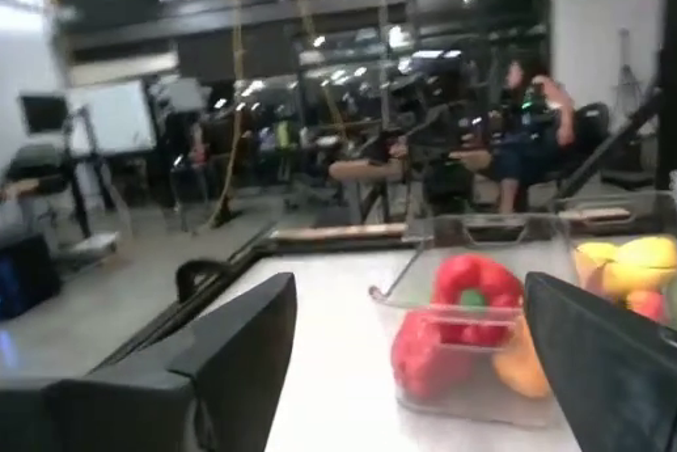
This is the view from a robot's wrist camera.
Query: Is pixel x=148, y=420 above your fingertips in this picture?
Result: No.
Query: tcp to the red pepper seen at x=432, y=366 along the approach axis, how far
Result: 18.2 centimetres.
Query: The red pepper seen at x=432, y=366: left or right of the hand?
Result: Right.
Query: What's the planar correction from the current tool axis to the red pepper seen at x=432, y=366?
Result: 3.9 centimetres to the right; 16.9 centimetres down.
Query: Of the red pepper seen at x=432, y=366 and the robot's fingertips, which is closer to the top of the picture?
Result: The robot's fingertips.
